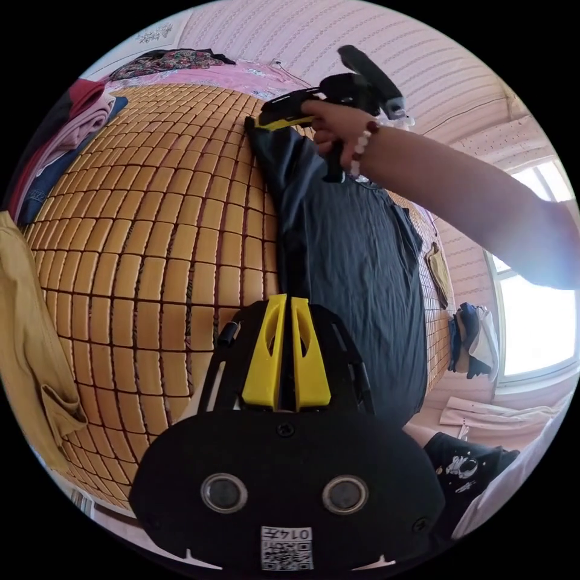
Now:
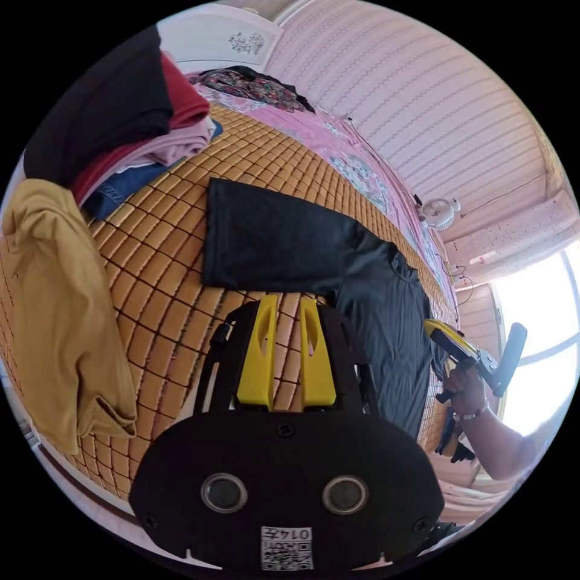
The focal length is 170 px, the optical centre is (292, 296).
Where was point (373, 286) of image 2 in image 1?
[323, 189]
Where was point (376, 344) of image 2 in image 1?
[345, 249]
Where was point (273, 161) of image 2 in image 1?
[183, 104]
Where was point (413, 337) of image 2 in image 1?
[391, 245]
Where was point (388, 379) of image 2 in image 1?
[372, 290]
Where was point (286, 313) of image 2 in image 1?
[208, 225]
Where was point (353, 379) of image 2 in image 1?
on the gripper
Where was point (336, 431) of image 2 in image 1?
on the gripper
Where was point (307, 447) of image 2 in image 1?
on the gripper
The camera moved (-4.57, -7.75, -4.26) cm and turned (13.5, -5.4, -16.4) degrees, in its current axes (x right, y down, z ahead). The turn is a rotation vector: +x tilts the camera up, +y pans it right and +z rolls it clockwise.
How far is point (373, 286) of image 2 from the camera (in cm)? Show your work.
In image 1: (323, 189)
Lens distortion: too large to triangulate
Estimated depth: about 34.2 cm
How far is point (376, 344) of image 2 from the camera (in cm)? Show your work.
In image 1: (345, 249)
Lens distortion: too large to triangulate
Estimated depth: about 30.5 cm
